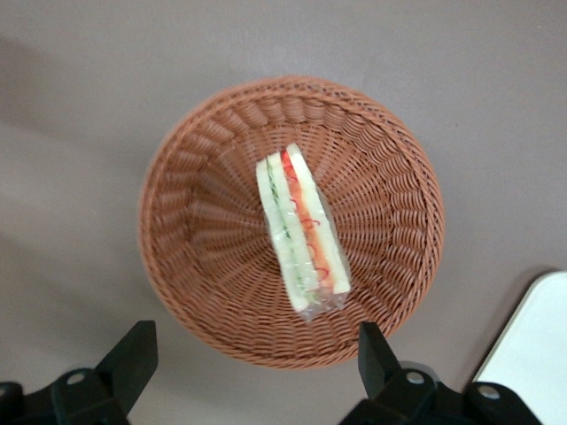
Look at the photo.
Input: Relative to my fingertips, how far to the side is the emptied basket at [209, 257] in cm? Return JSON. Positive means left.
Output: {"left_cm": 7.2}
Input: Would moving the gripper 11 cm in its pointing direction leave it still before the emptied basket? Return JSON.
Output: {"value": true}
